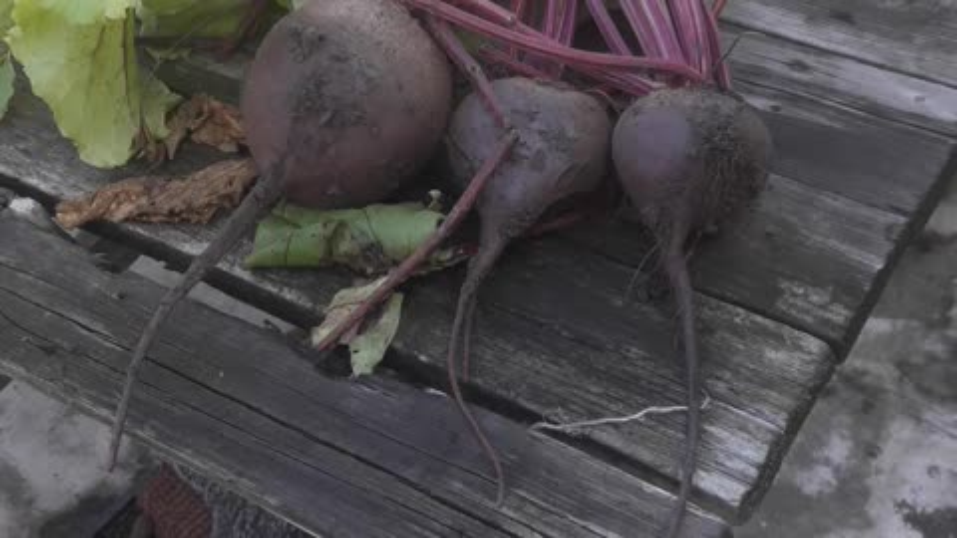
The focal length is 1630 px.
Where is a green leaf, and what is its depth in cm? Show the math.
Location: (343, 236)
Opposite edges: (254, 244), (439, 224)
Size in the image = √((439 - 254)² + (244 - 224)²) = 186 px
Actual size ≈ 8.5 cm
Depth = focal length · actual size / size in the image = 1630 · 8.5 / 186 = 74.5 cm
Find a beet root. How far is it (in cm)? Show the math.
Location: (521, 182)
Opposite edges: (501, 501), (549, 86)
Size in the image = √((549 - 501)² + (501 - 86)²) = 418 px
Actual size ≈ 18.6 cm
Depth = focal length · actual size / size in the image = 1630 · 18.6 / 418 = 72.5 cm
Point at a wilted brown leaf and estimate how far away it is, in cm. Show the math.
Location: (164, 198)
Opposite edges: (56, 216), (254, 178)
Size in the image = √((254 - 56)² + (216 - 178)²) = 202 px
Actual size ≈ 9.7 cm
Depth = focal length · actual size / size in the image = 1630 · 9.7 / 202 = 78.3 cm
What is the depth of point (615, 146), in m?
0.727
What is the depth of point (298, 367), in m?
0.712
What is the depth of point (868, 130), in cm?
82.5
